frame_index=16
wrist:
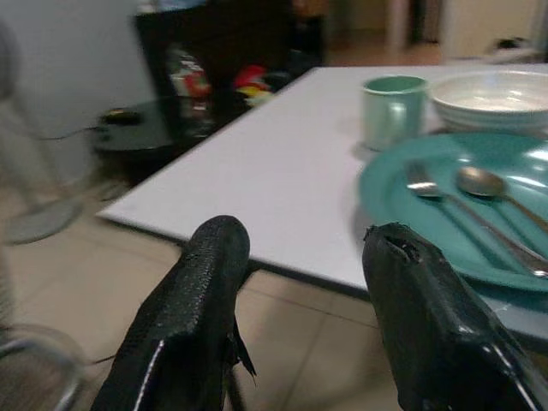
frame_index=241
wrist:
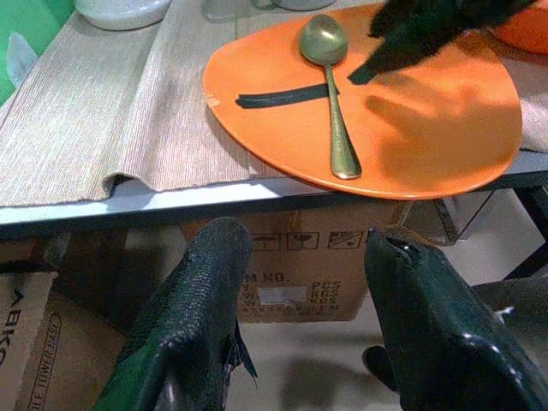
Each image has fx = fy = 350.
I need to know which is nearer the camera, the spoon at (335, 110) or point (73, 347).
spoon at (335, 110)
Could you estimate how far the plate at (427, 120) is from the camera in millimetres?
246
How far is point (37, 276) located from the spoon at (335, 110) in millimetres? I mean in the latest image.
364
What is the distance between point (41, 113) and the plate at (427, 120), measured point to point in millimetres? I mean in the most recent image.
298
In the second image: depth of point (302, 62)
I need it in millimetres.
285
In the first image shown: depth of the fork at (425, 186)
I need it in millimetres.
354
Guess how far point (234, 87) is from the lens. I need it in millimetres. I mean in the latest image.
265
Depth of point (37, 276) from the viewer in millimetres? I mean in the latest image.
380
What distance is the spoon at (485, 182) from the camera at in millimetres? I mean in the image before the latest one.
337
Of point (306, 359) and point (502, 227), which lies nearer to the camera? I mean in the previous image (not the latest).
point (502, 227)
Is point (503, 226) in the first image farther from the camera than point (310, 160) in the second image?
Yes
